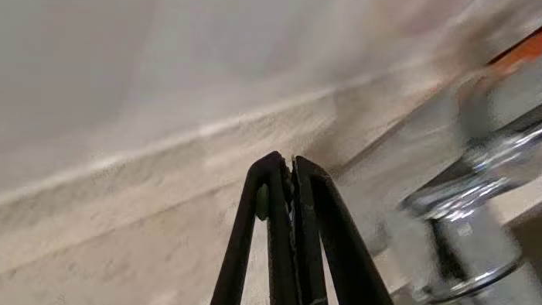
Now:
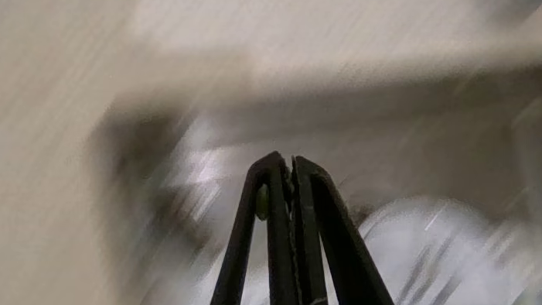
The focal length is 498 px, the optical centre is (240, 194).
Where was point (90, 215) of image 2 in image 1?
out of view
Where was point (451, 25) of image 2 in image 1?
hidden
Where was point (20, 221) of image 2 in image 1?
out of view
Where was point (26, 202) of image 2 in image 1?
out of view
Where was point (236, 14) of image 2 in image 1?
out of view
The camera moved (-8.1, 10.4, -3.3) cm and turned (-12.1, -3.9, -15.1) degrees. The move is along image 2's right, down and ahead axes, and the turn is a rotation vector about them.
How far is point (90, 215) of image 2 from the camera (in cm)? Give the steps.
Match in image 1: out of view, so can't triangulate
Depth ≈ 22.1 cm
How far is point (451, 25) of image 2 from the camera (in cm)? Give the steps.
Match in image 1: hidden, so can't triangulate
Depth ≈ 29.4 cm
